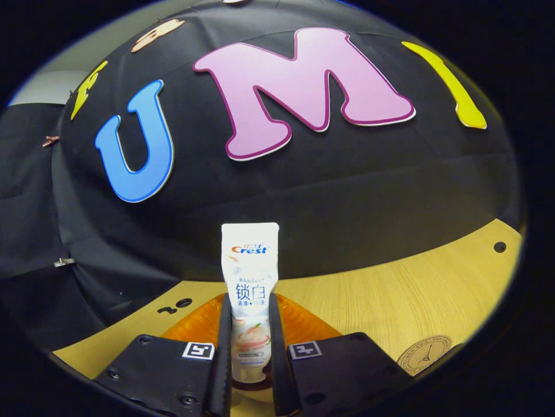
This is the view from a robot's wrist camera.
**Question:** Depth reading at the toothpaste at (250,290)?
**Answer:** 127 mm

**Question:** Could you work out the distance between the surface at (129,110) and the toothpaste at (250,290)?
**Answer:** 528 mm

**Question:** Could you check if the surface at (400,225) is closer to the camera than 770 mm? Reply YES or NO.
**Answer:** YES

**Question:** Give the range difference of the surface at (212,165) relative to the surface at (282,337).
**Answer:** 258 mm

